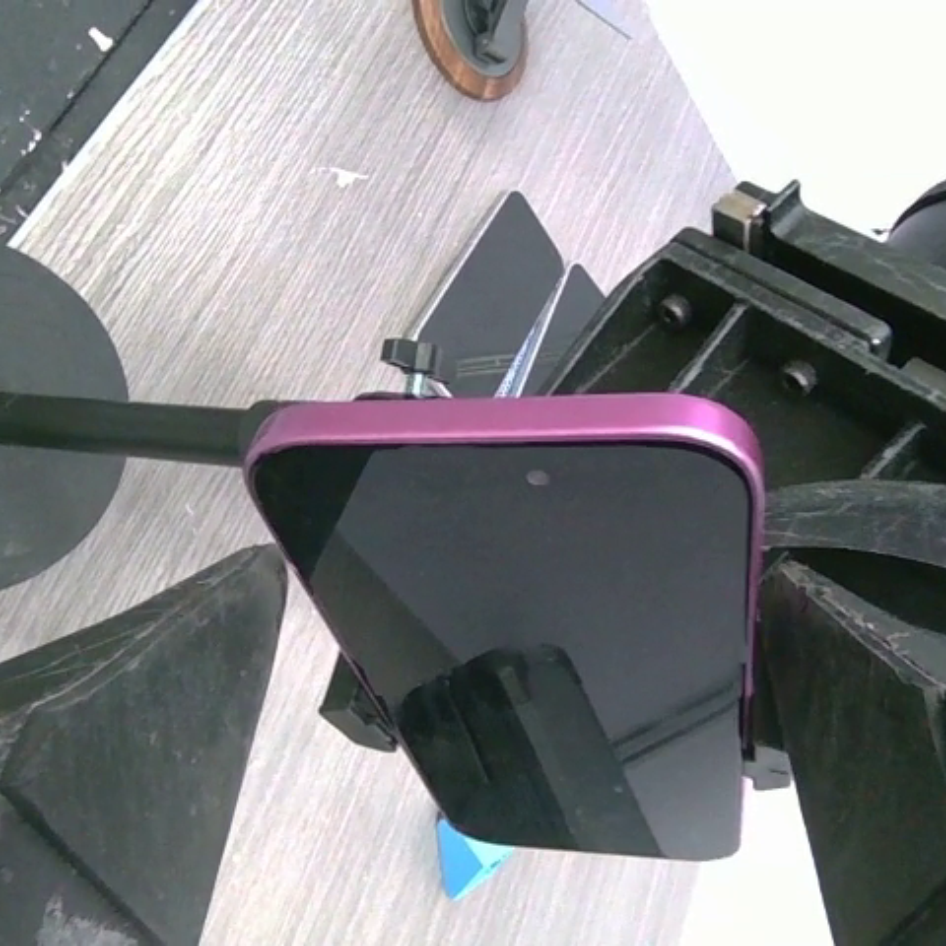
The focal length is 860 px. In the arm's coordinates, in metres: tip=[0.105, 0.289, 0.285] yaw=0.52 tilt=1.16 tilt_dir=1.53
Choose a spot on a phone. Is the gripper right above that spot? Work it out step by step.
Phone: pixel (560, 564)
Going straight down, the gripper lands at: (515, 572)
Offset right in the image: about -0.016 m, after correcting for the viewing angle (in raw pixels, the point is right of the landing spot)
Offset up in the image: about 0.004 m
Image right, in the arm's axes = (cos(yaw), sin(yaw)) = (cos(0.52), sin(0.52)) = (0.868, 0.497)
Image up, in the arm's axes = (-sin(yaw), cos(yaw)) = (-0.497, 0.868)
Move = offset right * image right + offset up * image up = -0.016 * (0.868, 0.497) + 0.004 * (-0.497, 0.868) = (-0.016, -0.004) m
New position = tip + move = (0.105, 0.289) + (-0.016, -0.004) = (0.089, 0.285) m
Distance to move = sqrt((-0.016)^2 + (-0.004)^2) = 0.016 m
Lined up (within 0.02 m)? 0.016 < 0.02, so yes
